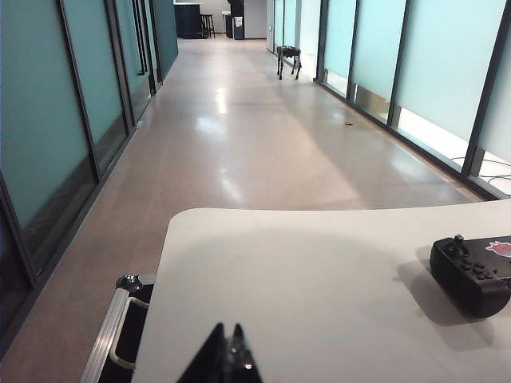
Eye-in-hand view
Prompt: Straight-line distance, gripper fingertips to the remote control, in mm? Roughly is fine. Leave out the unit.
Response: 425

